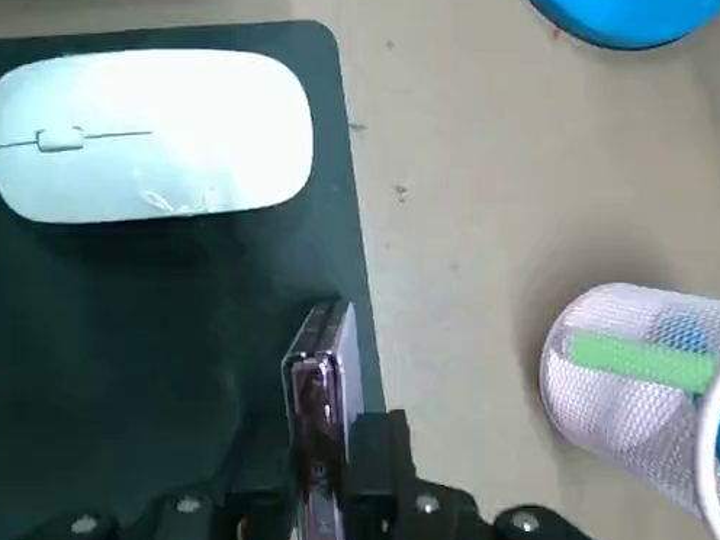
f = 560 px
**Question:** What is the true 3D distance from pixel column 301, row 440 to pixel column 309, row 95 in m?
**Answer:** 0.145

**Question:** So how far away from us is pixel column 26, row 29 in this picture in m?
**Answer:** 0.202

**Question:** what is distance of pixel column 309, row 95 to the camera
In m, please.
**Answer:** 0.226

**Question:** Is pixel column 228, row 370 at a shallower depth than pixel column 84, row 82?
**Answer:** No.

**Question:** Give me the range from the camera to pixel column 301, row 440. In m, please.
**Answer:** 0.132

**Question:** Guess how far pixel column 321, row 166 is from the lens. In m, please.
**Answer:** 0.229

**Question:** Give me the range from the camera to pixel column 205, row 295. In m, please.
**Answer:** 0.223

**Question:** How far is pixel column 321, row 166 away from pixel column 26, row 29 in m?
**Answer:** 0.118

